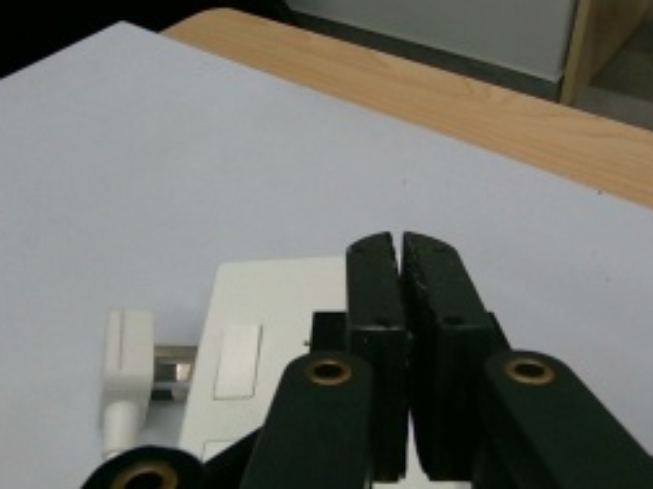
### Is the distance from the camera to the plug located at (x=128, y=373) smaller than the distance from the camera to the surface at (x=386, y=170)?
yep

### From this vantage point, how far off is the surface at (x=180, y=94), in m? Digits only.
0.390

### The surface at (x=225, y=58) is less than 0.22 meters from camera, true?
nope

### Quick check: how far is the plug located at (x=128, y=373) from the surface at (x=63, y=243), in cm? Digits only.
13.0

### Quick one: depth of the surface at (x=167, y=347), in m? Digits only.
0.220

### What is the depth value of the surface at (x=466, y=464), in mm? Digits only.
77

